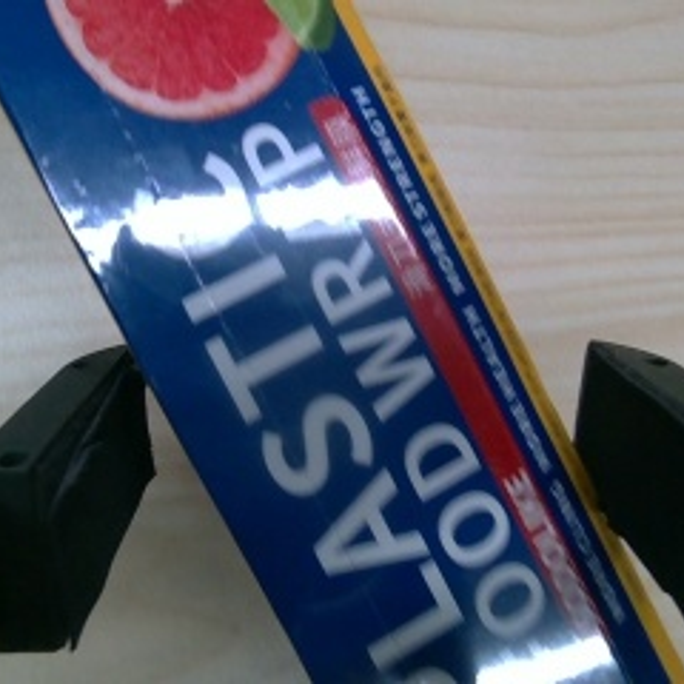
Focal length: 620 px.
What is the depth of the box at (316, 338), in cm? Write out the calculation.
Real size ~ 4.1 cm
Edges: (169, 416), (474, 256)
Size in pixels = sqrt((474 - 169)**2 + (416 - 256)**2) = 344 px
Depth = focal length * real size / size in pixels = 620 * 4.1 / 344 = 7.4 cm
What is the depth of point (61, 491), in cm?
6.9
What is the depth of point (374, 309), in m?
0.07
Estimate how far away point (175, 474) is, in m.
0.13
